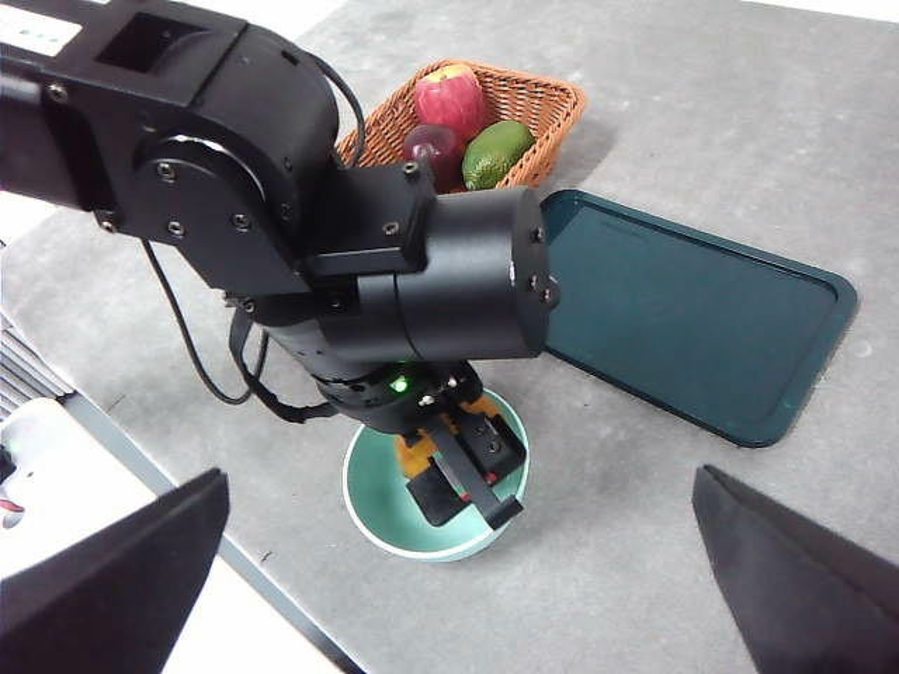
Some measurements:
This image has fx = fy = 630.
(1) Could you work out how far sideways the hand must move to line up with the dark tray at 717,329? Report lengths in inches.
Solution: Right by 7.5 inches
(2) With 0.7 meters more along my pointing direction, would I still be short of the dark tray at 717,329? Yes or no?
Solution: No
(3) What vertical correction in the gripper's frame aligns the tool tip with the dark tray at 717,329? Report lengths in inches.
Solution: Down by 3.7 inches
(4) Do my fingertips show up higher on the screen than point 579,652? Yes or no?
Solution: Yes
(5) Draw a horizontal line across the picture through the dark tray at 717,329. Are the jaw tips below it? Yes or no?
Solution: Yes
